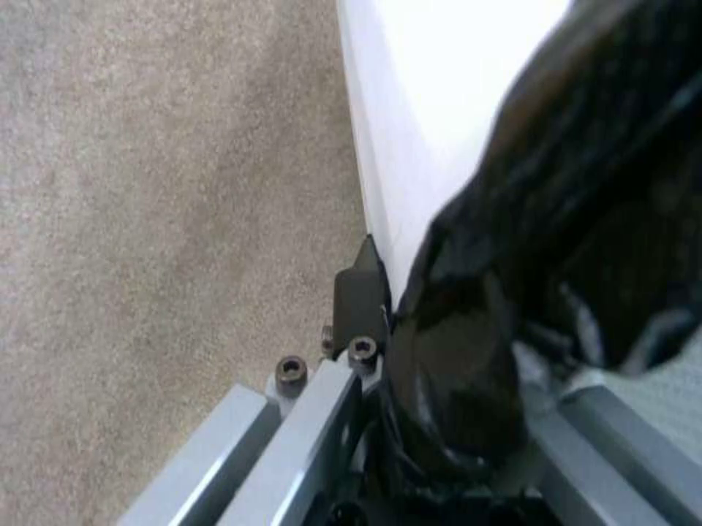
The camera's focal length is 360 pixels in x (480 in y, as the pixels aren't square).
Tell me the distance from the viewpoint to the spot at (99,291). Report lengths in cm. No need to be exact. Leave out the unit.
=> 25
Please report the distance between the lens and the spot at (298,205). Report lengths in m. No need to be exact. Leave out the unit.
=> 0.30
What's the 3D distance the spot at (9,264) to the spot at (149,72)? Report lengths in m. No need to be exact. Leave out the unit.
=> 0.13
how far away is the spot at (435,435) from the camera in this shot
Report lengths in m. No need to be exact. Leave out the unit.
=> 0.07
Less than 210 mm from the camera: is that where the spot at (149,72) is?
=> No
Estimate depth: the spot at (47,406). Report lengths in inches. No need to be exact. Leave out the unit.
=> 9
